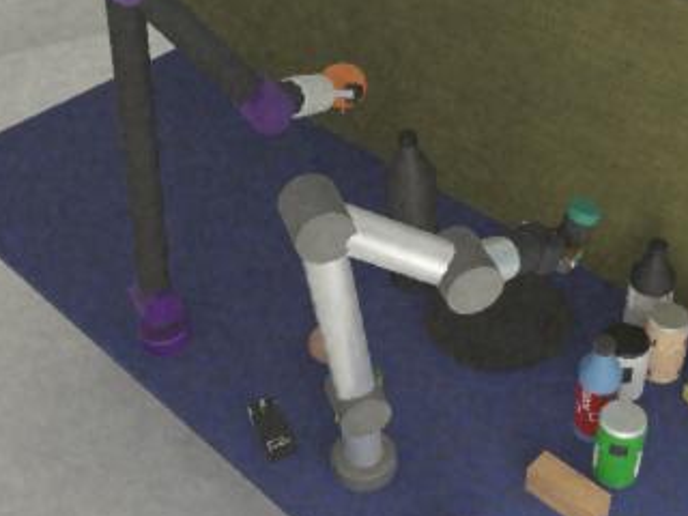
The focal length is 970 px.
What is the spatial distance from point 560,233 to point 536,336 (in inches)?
14.92

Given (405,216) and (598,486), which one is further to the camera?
(405,216)

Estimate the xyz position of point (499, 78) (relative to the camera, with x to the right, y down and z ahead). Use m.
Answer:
(0.266, -0.306, 1.631)

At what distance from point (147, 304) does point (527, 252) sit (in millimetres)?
668

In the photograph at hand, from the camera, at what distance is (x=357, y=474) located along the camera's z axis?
4.562 feet

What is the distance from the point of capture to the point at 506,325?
1.624 m

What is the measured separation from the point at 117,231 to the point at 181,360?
389 mm

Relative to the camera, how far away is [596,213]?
1233 mm

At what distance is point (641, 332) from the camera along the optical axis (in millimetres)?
1445

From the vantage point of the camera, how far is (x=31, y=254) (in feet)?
6.147

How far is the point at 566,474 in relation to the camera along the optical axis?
1.341 meters

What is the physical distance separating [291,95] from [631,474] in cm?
72.4

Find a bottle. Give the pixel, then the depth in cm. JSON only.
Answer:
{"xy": [596, 385], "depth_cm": 135.1}

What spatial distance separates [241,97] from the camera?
1.347m

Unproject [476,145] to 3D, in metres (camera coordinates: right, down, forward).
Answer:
(0.244, -0.208, 1.768)

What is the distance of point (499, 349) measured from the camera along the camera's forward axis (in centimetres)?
158.6
